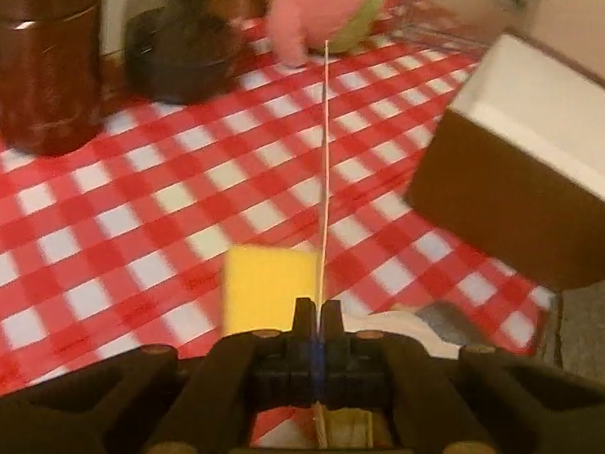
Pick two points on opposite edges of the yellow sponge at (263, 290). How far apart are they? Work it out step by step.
Actual size ≈ 6.4 cm
Endpoints: (222, 290), (314, 291)
Size in pixels = sqrt((314 - 222)^2 + (291 - 290)^2) = 92 px
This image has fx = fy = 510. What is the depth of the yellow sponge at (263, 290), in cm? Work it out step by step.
Depth = focal length * actual size / size in pixels = 510 * 6.4 / 92 = 35.5 cm
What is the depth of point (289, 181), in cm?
46.1
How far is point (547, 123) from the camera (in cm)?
59.1
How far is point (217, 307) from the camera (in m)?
0.357
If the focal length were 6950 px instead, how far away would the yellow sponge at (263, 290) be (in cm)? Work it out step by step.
Depth = focal length * actual size / size in pixels = 6950 * 6.4 / 92 = 483.5 cm
